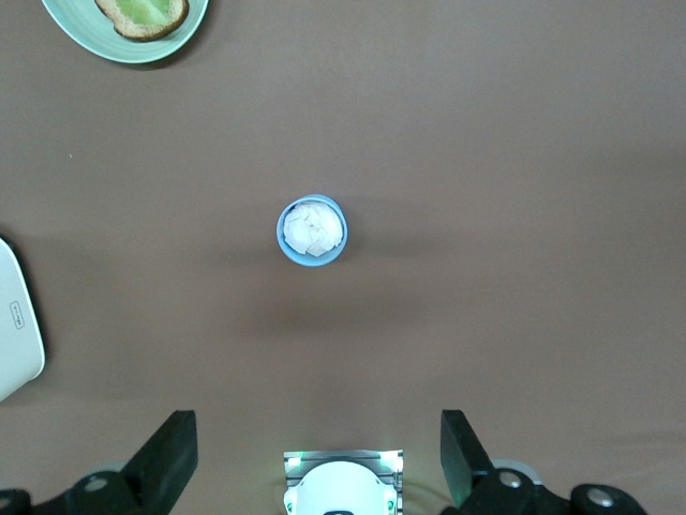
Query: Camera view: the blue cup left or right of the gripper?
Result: left
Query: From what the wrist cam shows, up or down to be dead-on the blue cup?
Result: up
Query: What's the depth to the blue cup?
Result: 48.5 cm
